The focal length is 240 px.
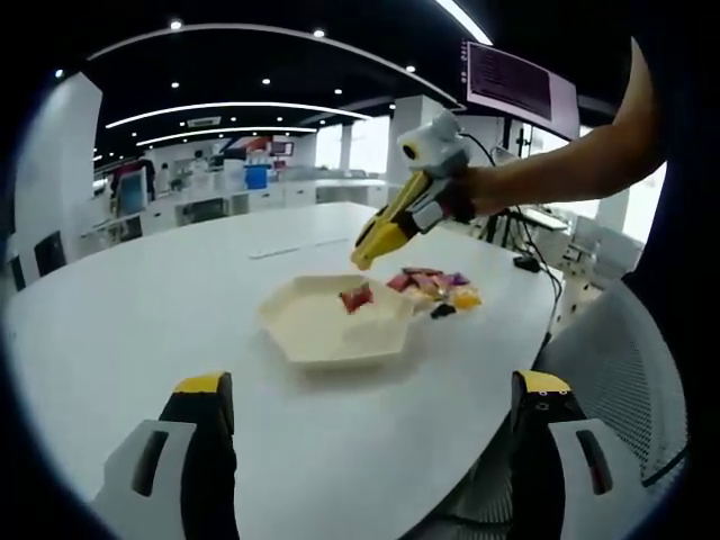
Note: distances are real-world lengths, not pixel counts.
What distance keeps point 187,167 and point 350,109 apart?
4255mm

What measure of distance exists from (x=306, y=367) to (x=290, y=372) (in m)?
0.032

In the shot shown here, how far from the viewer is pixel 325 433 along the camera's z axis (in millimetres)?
179

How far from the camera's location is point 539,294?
18.19 inches

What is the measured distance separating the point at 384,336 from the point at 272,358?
0.482 ft

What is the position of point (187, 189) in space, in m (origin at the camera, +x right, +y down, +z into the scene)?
(-1.767, -0.813, 1.694)

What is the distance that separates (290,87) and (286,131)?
177.4 centimetres

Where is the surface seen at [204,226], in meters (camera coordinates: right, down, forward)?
(-0.700, -0.198, 0.816)

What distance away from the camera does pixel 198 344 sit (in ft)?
0.829

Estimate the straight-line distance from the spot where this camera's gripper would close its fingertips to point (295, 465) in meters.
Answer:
0.127

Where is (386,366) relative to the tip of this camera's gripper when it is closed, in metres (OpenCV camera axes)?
(0.022, 0.059, 0.143)

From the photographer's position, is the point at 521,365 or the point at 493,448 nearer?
the point at 493,448

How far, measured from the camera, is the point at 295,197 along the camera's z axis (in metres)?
2.473

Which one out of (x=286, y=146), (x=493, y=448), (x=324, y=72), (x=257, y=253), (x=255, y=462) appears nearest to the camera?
(x=255, y=462)

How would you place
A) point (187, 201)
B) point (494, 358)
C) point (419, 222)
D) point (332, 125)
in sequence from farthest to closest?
point (332, 125), point (187, 201), point (494, 358), point (419, 222)

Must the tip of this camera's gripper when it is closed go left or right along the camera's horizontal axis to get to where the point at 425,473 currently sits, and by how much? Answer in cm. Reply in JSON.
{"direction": "right", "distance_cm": 5.0}

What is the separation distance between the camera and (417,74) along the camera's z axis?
9.315ft

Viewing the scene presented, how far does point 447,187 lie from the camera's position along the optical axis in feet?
0.822

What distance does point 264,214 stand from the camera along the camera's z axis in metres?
1.016

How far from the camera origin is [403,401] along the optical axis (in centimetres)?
22.0

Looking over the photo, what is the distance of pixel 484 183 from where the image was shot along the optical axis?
255mm

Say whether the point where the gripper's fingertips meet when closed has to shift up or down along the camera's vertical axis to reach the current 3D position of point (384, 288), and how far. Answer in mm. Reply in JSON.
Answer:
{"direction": "up", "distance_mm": 26}

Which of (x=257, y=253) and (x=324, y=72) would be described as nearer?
(x=257, y=253)

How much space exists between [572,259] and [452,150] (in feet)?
14.759

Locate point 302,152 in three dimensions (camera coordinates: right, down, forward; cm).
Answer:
(-174.7, -312.3, 540.4)

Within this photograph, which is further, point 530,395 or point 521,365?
point 521,365

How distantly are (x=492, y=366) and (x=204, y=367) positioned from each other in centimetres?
36.5
